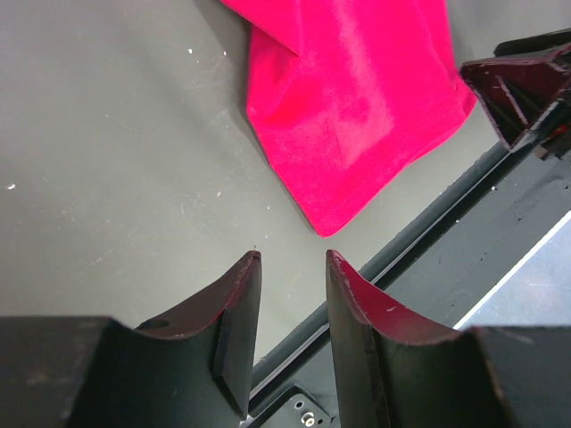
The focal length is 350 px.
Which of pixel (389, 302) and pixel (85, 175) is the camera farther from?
That would be pixel (85, 175).
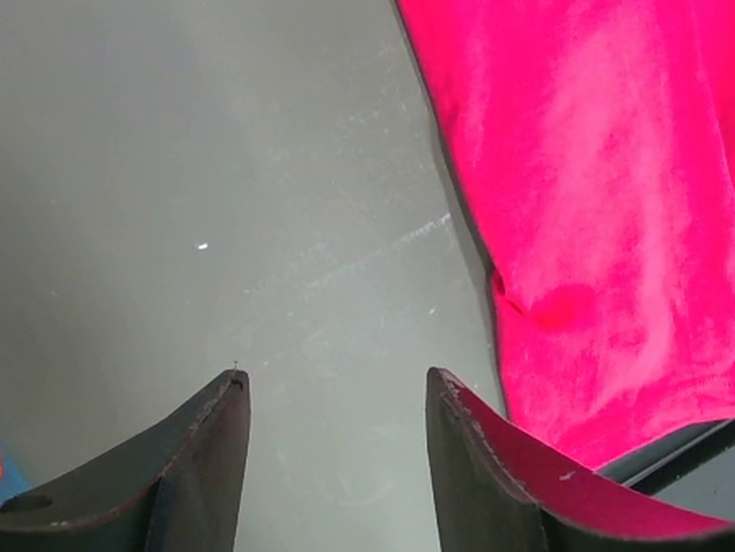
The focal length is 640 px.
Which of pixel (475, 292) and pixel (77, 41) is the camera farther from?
That would be pixel (475, 292).
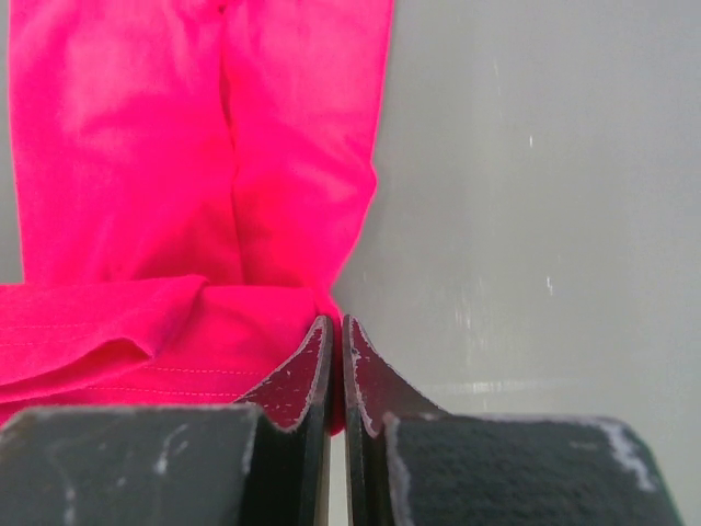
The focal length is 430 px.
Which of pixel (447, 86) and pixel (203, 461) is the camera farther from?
That would be pixel (447, 86).
